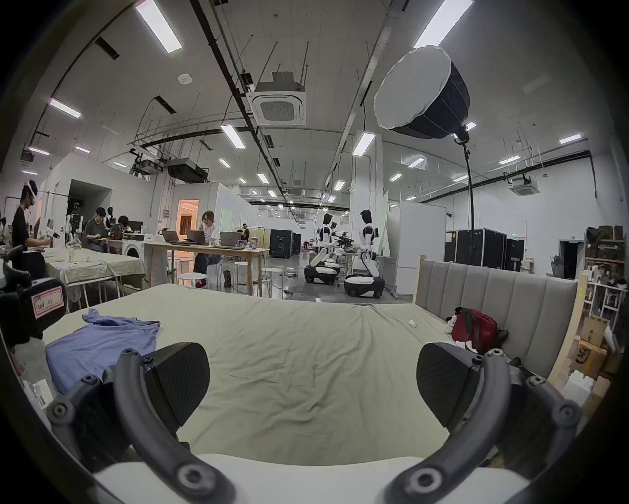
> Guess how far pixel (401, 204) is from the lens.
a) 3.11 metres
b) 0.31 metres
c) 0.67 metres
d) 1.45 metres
a) 3.11 metres
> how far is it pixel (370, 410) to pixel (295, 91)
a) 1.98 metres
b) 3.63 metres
b) 3.63 metres
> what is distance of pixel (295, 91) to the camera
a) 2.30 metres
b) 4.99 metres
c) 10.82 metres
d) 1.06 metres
a) 2.30 metres
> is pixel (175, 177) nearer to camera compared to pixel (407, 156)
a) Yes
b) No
a) Yes
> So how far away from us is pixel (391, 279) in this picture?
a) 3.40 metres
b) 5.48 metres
a) 3.40 metres
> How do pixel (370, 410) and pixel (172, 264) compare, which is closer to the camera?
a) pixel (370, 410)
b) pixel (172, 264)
a) pixel (370, 410)
